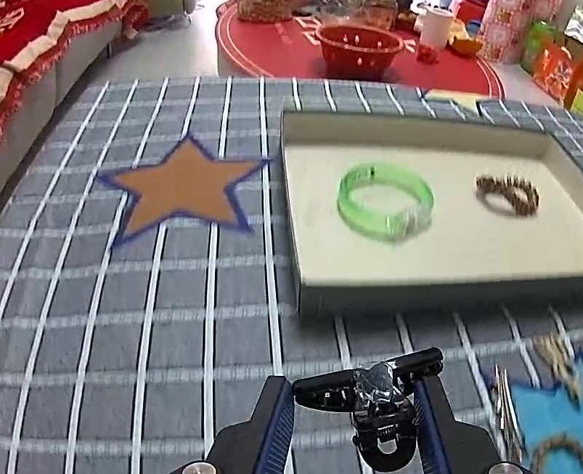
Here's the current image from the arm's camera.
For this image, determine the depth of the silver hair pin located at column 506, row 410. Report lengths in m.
~0.221 m
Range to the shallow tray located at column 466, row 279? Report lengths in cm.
~25.4 cm
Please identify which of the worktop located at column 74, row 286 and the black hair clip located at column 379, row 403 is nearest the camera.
The black hair clip
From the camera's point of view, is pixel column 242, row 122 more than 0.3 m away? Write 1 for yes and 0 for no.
1
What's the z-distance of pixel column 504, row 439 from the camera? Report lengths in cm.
~21.2 cm
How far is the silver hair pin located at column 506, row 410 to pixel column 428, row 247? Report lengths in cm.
~13.7 cm
